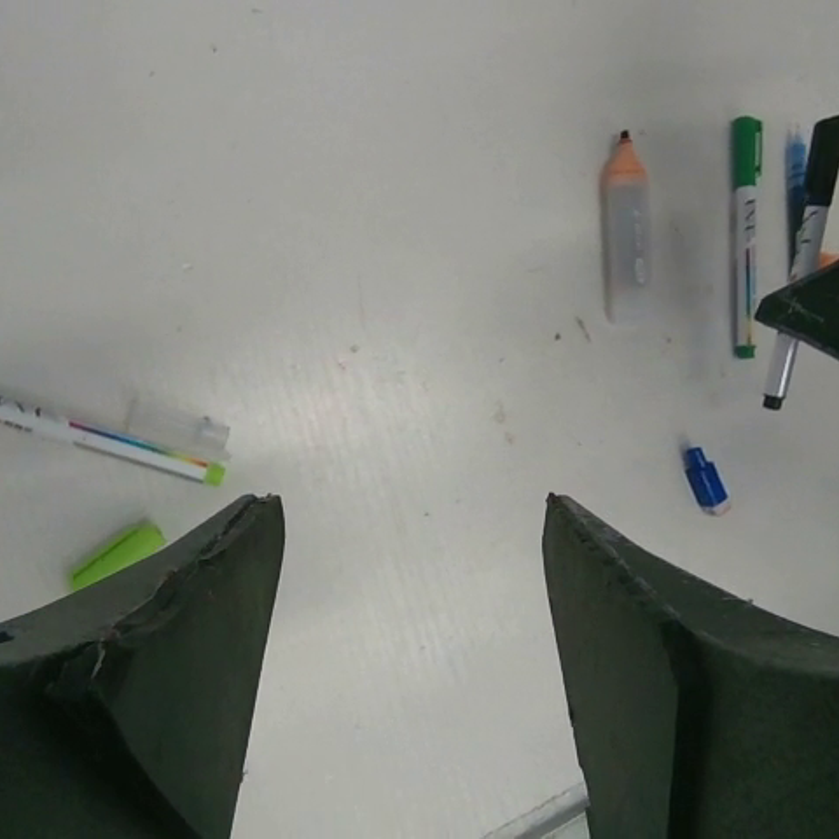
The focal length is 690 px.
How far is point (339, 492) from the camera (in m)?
0.318
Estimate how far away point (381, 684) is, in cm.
32.5
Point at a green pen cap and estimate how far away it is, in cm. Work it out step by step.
Position in the image: (745, 130)
Endpoints: (748, 116), (748, 184)
Apparent span = 184 - 116 = 68 px
Actual span ≈ 3.9 cm
Depth = focal length × actual span / apparent span = 690 × 3.9 / 68 = 39.6 cm
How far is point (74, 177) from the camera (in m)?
0.280
